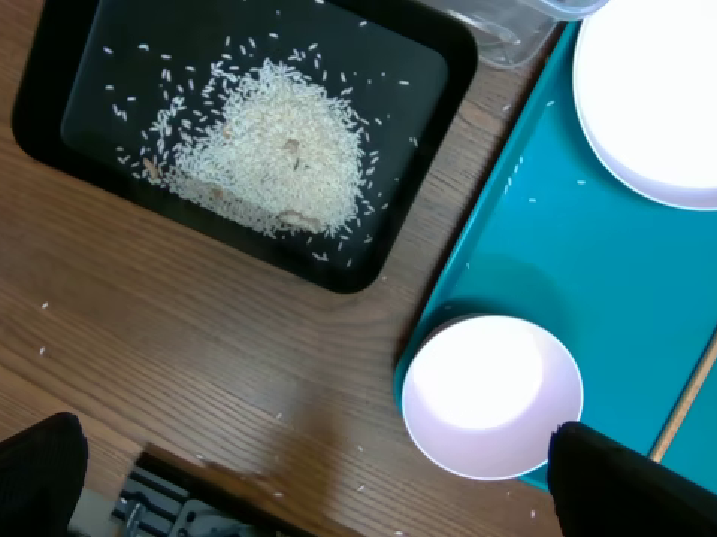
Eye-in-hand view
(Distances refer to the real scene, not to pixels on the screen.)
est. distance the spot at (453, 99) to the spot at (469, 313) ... 15 cm
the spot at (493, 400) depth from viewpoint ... 38 cm
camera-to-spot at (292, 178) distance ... 35 cm
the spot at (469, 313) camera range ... 37 cm
